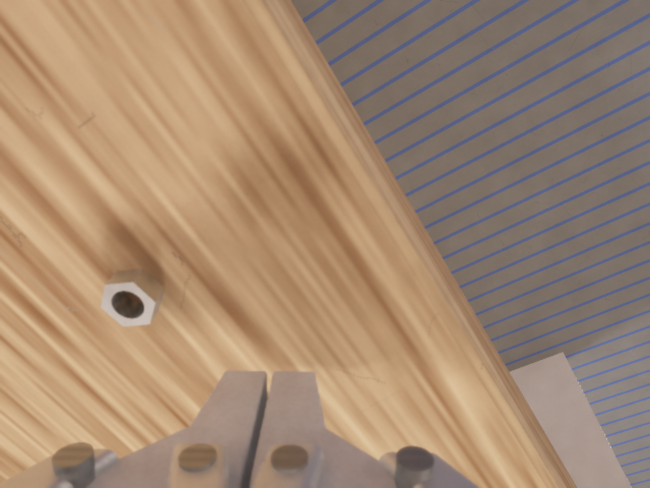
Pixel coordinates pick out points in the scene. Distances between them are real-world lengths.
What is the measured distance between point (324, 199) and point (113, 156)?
0.037 meters

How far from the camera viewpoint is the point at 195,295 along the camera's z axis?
0.098 metres

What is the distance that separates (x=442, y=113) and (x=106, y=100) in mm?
692

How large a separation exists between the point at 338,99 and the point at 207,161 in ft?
0.091

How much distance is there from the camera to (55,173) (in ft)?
0.288

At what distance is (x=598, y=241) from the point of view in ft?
2.613

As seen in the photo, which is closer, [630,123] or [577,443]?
[630,123]

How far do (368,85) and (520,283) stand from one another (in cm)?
41.7

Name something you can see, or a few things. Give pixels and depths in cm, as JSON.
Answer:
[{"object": "nut", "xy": [128, 306], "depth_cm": 9.8}]

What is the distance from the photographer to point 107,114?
82mm

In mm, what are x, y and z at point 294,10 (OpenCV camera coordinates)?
(-6, -44, 95)

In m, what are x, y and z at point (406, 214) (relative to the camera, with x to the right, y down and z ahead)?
(0.017, -0.006, 0.104)

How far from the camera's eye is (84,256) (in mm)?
96

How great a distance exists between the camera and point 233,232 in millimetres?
91

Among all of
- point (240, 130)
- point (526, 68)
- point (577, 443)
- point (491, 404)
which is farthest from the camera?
point (577, 443)

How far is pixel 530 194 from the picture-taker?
2.522ft

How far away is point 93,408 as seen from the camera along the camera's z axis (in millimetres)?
116

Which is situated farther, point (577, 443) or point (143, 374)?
point (577, 443)
